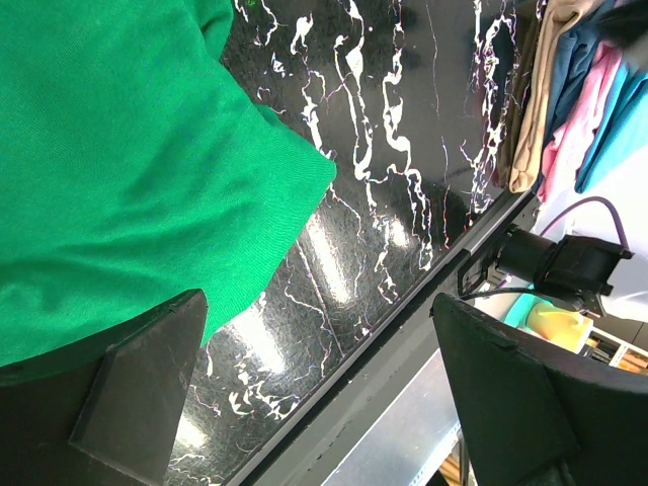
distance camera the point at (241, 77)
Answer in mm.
210
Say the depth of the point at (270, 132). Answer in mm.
178
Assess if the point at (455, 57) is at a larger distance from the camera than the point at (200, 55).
Yes
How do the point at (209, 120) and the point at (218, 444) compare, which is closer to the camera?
point at (209, 120)
